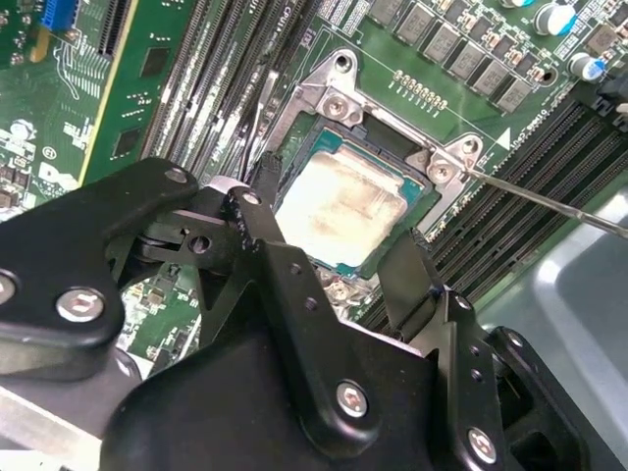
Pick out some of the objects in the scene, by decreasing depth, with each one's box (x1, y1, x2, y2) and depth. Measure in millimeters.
- thin metal rod: [465, 168, 628, 239], 153 mm
- green circuit board card: [0, 0, 198, 359], 142 mm
- green motherboard: [0, 0, 628, 369], 139 mm
- thin metal rod: [238, 71, 279, 182], 133 mm
- metal CPU socket bracket: [265, 49, 483, 233], 131 mm
- green circuit board card: [268, 0, 628, 173], 128 mm
- blue silver cylindrical capacitor: [569, 52, 606, 82], 122 mm
- black memory slot: [98, 0, 131, 59], 117 mm
- blue silver cylindrical capacitor: [534, 3, 577, 36], 114 mm

